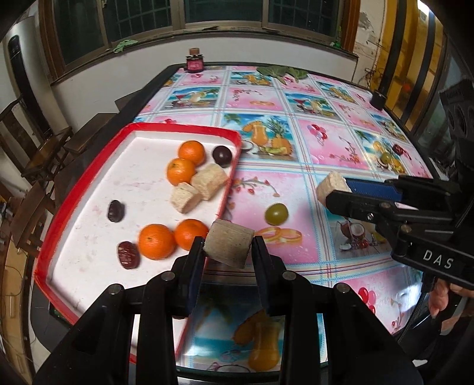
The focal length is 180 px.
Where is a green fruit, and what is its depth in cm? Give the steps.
Location: (277, 213)
Edge pixels: (264, 214), (288, 214)
Span in the image = 288 - 264 = 24 px
Physical span ≈ 2.6 cm
Depth = focal length × physical span / span in the image = 180 × 2.6 / 24 = 19.5 cm
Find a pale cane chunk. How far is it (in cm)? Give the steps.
Location: (208, 181)
Edge pixels: (201, 170), (218, 189)
Span in the image = √((218 - 201)² + (189 - 170)²) = 25 px
Physical span ≈ 2.8 cm
Depth = focal length × physical span / span in the image = 180 × 2.8 / 25 = 20.2 cm
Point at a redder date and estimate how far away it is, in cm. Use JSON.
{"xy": [129, 256], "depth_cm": 15.4}
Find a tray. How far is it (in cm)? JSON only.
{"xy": [78, 261], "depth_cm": 15.7}
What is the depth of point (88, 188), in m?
0.212
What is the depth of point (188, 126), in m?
0.263
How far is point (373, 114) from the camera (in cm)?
39.5
